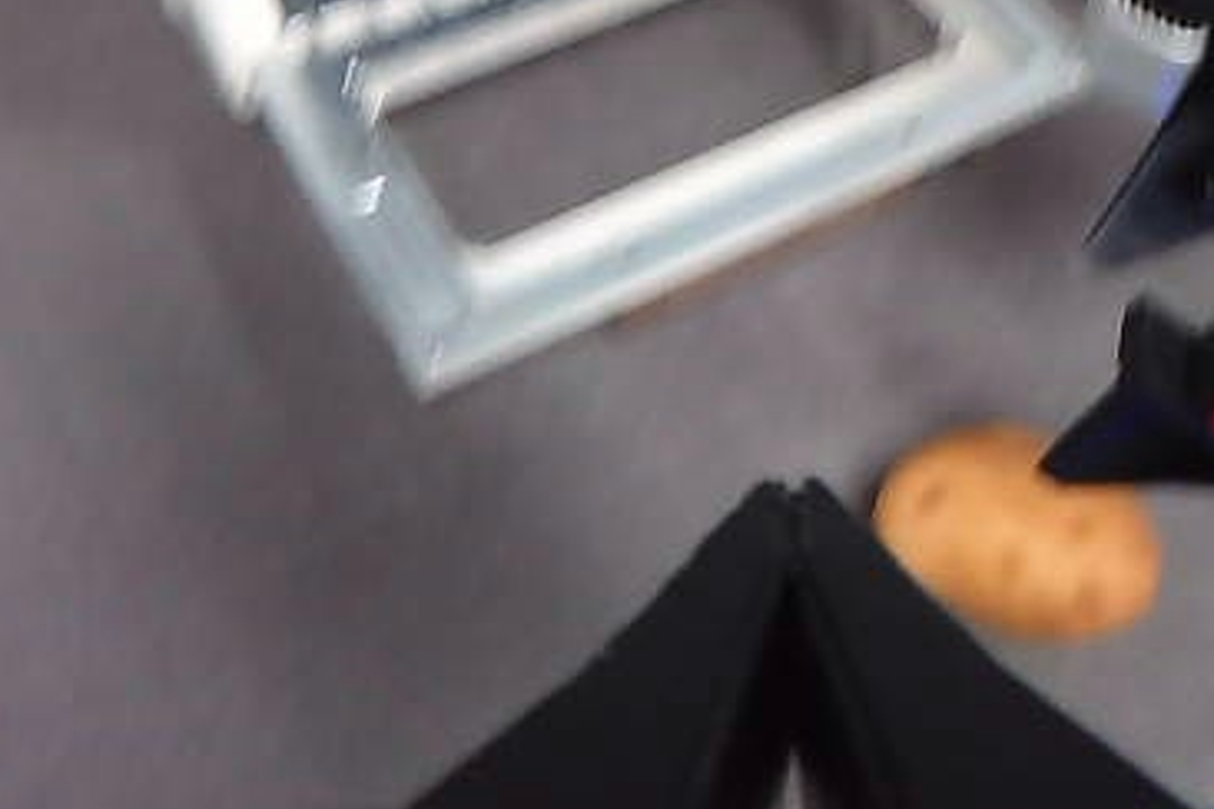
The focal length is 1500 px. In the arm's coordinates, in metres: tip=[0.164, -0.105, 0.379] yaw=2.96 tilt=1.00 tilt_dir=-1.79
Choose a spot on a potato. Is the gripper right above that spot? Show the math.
Potato: at (1019, 535)
Spot straight below the gripper: below the picture
Gap right in the picture: about 0.094 m
Gap up in the picture: about 0.166 m
Picture right, in the arm's axes = (cos(yaw), sin(yaw)) = (cos(2.96), sin(2.96)) = (-0.984, 0.181)
Picture up, in the arm's axes = (-sin(yaw), cos(yaw)) = (-0.181, -0.984)
Move = gap right * picture right + gap up * picture up = 0.094 * (-0.984, 0.181) + 0.166 * (-0.181, -0.984) = (-0.123, -0.146) m
New position = tip + move = (0.164, -0.105) + (-0.123, -0.146) = (0.041, -0.251) m
Distance to move = sqrt((-0.123)^2 + (-0.146)^2) = 0.191 m
Lined up (within 0.02 m)? 0.191 >= 0.02, so no
